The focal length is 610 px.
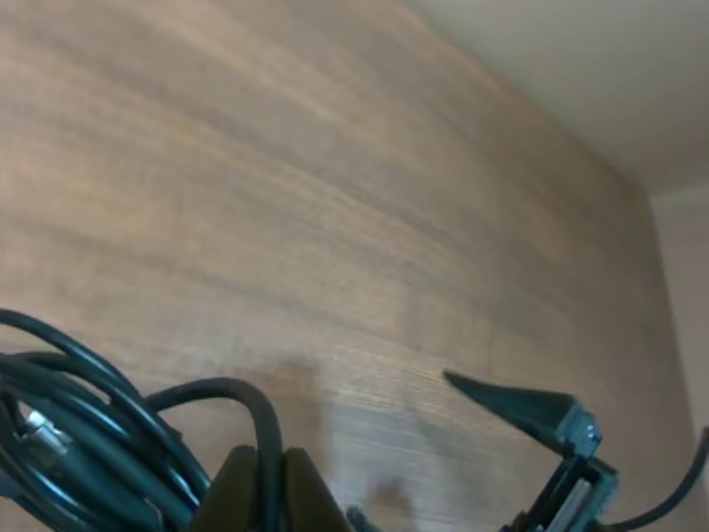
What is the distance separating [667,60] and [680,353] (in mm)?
402

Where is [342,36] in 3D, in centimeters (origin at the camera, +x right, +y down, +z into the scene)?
(-1.1, -18.5, 49.1)

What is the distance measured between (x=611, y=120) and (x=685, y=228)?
0.247 m

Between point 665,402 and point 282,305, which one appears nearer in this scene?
point 282,305

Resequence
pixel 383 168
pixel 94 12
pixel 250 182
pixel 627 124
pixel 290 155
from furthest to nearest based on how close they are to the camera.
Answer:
pixel 627 124 > pixel 383 168 > pixel 290 155 > pixel 250 182 > pixel 94 12

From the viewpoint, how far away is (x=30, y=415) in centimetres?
11.5

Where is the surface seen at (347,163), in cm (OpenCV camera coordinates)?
(-0.6, -7.7, 45.6)

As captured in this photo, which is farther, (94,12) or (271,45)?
(271,45)

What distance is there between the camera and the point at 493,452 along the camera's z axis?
1.639 feet

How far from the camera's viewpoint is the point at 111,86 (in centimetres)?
32.0

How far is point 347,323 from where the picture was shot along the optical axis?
41.3 cm

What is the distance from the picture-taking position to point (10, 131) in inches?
10.71

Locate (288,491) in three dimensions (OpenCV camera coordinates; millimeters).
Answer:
(-9, 29, 76)

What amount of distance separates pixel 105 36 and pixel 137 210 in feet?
0.338

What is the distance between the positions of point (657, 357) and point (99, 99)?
2.444ft

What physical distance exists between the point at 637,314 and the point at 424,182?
418 mm

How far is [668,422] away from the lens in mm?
782

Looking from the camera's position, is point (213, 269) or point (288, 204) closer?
point (213, 269)

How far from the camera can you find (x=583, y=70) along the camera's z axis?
685 mm

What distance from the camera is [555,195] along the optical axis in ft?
2.328

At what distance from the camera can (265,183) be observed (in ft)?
1.275

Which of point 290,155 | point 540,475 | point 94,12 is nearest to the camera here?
point 94,12

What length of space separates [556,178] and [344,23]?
344 millimetres
